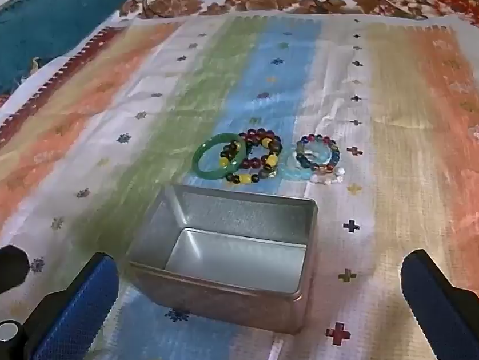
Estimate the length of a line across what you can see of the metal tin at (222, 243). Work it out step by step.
Real size ~ 11.0 cm
Endpoints: (212, 317), (230, 190)
Size in pixels = sqrt((230 - 212)**2 + (317 - 190)**2) = 128 px
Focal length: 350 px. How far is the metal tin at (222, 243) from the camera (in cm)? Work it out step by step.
Distance = focal length * real size / size in pixels = 350 * 11.0 / 128 = 30.1 cm
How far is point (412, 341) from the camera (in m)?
0.24
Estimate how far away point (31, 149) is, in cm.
48.9
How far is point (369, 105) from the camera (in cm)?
48.5
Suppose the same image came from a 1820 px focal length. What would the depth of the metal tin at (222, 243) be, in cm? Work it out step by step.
Distance = focal length * real size / size in pixels = 1820 * 11.0 / 128 = 156.4 cm
